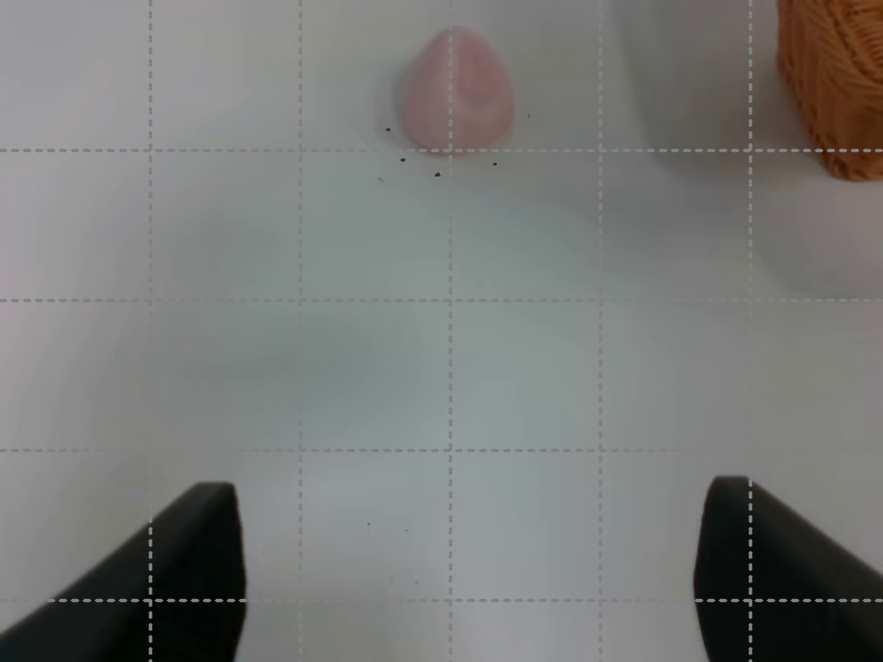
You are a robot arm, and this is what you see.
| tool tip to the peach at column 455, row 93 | 14 inches |
